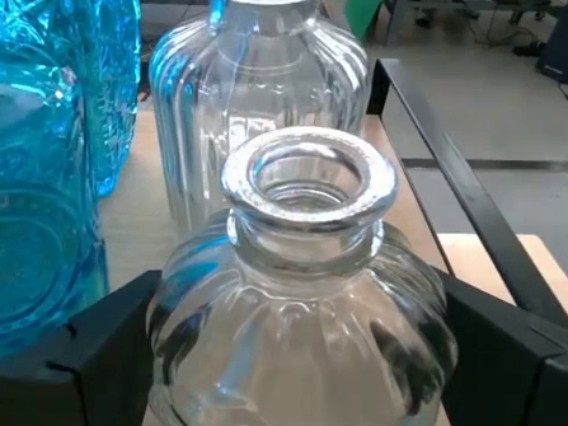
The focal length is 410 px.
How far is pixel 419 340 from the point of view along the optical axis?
7.2 cm

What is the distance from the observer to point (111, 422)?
7.1cm

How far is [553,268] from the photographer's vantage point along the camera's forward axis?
37.5 centimetres

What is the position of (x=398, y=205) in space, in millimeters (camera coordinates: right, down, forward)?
(50, -3, 188)

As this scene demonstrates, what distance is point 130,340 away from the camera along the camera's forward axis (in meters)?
0.078

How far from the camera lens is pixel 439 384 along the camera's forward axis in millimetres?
75

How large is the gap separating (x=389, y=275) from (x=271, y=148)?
3.1 centimetres

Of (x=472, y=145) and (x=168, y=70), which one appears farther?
(x=472, y=145)

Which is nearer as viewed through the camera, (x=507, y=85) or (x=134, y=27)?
(x=134, y=27)

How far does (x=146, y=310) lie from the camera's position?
0.085m

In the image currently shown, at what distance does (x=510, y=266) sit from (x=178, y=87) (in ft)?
0.334

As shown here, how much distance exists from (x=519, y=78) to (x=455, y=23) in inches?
35.67

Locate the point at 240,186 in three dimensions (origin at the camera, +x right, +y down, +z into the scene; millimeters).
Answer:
(-7, -4, 65)

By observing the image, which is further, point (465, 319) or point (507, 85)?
point (507, 85)

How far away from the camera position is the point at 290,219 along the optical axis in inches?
2.43

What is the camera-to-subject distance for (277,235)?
2.51 inches

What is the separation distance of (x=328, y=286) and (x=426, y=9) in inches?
143.62

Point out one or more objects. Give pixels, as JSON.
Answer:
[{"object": "squat clear vase", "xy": [296, 307]}]
